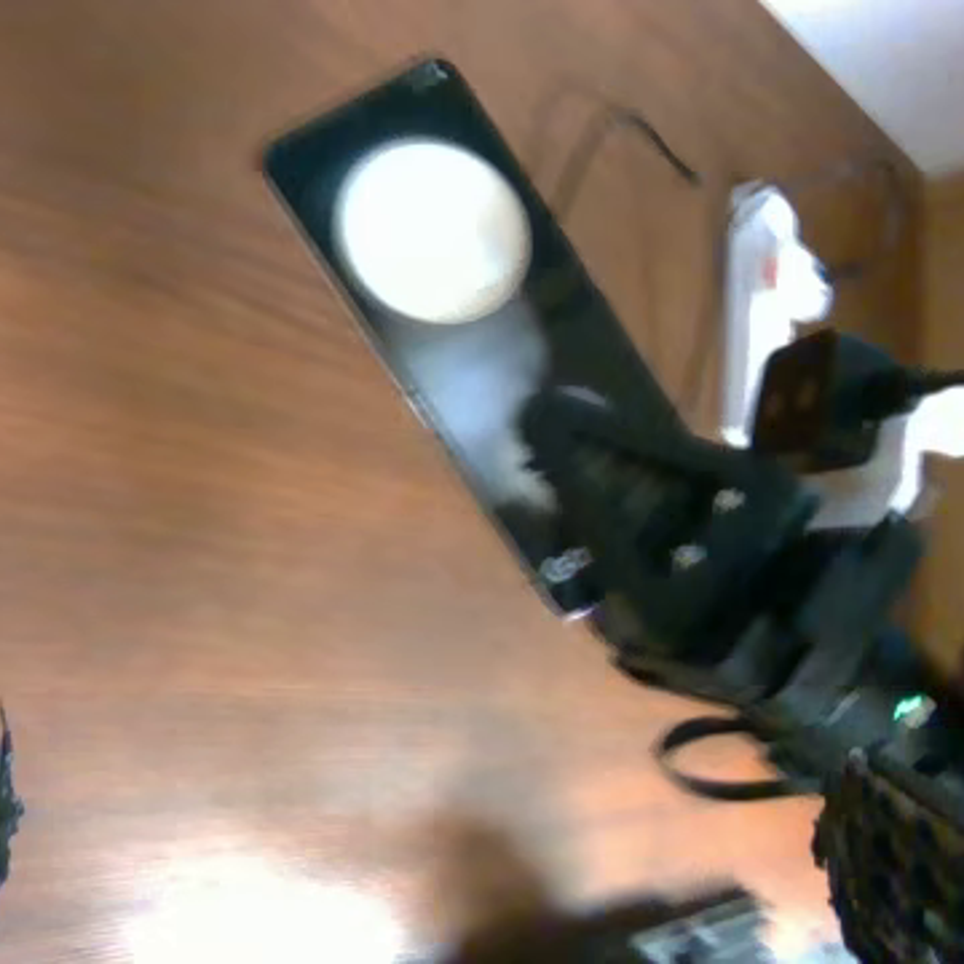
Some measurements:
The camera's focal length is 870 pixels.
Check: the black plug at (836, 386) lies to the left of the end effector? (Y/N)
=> N.
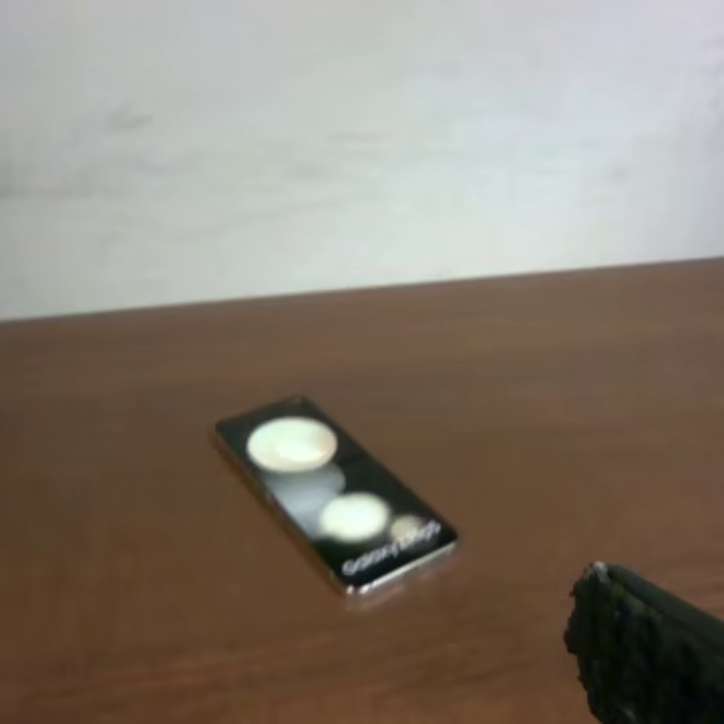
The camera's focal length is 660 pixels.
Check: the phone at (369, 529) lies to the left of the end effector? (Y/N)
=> N.
